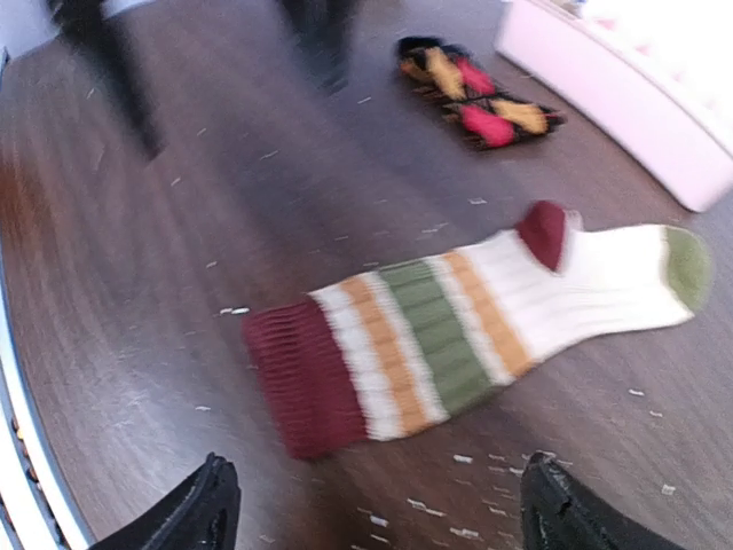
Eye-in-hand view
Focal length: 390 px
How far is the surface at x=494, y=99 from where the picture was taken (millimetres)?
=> 297 millimetres
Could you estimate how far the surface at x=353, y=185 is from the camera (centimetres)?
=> 23.7 centimetres
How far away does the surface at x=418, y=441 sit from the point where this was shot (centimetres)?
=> 16.6 centimetres
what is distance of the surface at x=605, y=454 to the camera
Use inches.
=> 6.7 inches
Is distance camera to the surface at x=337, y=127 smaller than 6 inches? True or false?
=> False
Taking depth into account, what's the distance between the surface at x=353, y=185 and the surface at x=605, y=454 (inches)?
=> 8.6 inches
